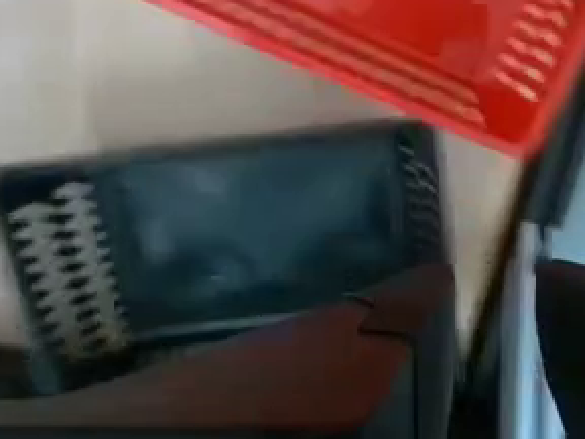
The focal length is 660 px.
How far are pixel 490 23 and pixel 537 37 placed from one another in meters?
0.03

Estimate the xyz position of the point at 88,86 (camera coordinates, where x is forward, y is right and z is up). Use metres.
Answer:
(0.285, -0.081, 0.054)

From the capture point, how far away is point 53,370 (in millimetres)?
282

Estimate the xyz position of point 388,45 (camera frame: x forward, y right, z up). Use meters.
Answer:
(0.265, 0.039, 0.071)

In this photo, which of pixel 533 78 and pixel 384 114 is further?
pixel 384 114

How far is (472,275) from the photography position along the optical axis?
302mm

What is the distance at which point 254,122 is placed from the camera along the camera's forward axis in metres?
0.28

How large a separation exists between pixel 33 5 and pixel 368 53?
13.2 centimetres

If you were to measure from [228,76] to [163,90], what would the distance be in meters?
0.03

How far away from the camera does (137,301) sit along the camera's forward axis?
307 mm

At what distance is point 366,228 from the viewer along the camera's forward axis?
0.941 ft

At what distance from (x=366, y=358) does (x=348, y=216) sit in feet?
0.76

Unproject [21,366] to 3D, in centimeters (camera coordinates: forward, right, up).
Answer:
(32.4, -11.7, -6.4)

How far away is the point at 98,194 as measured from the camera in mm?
287

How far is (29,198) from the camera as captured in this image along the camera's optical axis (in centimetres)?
25.8

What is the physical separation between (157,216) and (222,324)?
55 mm

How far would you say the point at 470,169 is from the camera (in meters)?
0.28

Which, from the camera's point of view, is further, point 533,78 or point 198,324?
point 198,324

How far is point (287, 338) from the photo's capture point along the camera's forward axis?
0.06m

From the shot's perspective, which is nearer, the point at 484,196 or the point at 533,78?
the point at 533,78

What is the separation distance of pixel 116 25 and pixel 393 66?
11.2 cm
